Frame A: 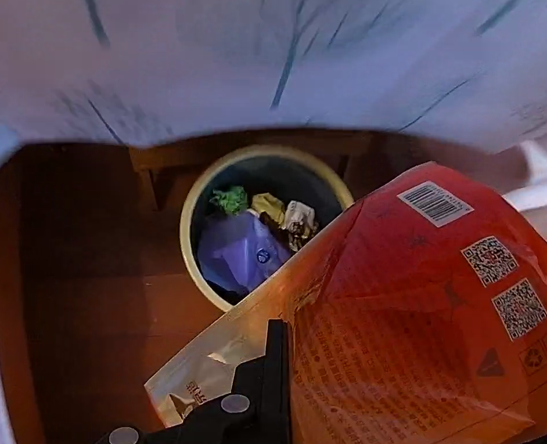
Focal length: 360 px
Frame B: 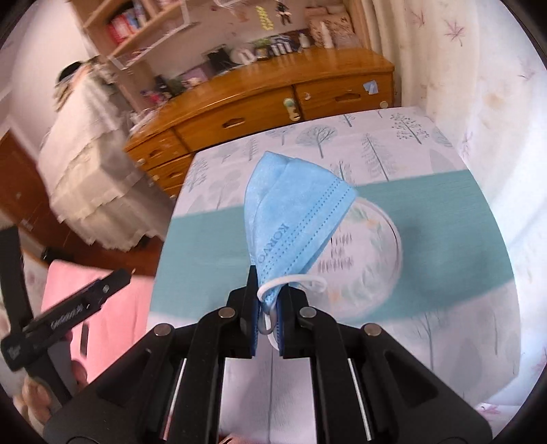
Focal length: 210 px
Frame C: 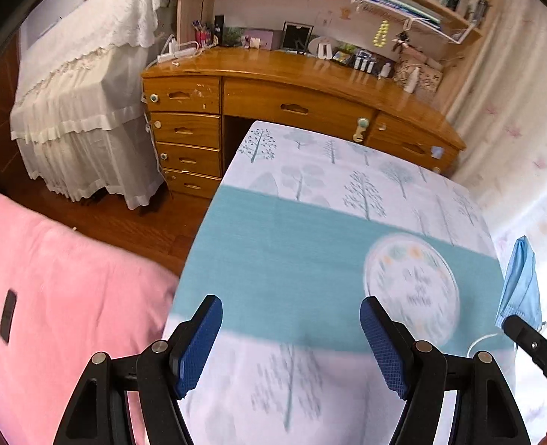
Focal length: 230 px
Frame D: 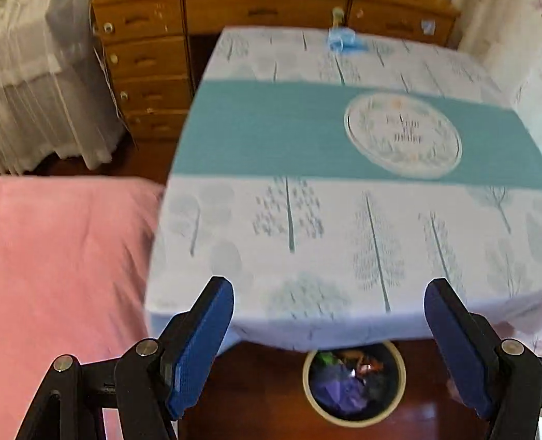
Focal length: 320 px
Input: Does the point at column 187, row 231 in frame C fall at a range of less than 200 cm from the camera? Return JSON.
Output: {"value": true}
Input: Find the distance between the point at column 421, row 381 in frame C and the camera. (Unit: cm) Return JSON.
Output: {"value_cm": 4.9}
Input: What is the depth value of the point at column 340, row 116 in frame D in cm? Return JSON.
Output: {"value_cm": 50.9}
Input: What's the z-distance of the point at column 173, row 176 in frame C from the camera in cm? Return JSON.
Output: {"value_cm": 128.5}
